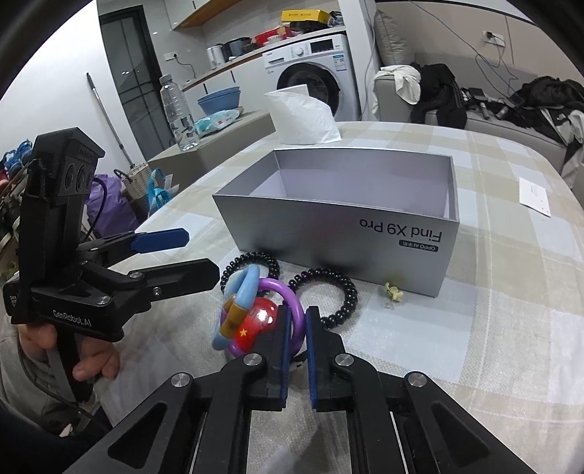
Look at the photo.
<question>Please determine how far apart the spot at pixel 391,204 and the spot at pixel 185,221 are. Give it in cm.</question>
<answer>~26.6 cm</answer>
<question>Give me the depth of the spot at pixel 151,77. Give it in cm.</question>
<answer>~162.3 cm</answer>
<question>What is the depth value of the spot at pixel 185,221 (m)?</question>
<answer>~0.312 m</answer>
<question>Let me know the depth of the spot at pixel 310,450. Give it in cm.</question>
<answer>~8.4 cm</answer>
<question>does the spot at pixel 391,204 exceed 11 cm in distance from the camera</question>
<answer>yes</answer>
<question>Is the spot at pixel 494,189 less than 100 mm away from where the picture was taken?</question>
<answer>no</answer>
